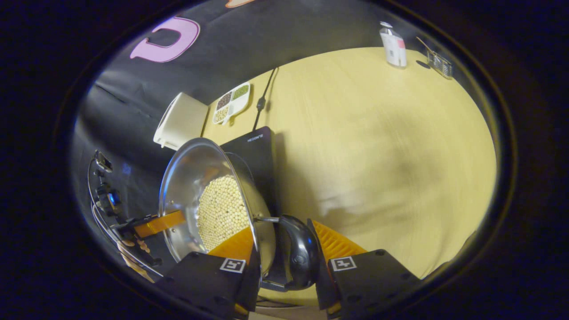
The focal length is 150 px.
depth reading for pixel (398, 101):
19.6 cm
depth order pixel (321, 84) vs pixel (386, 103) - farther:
Pixel (321, 84)
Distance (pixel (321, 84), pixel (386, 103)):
16.7 cm
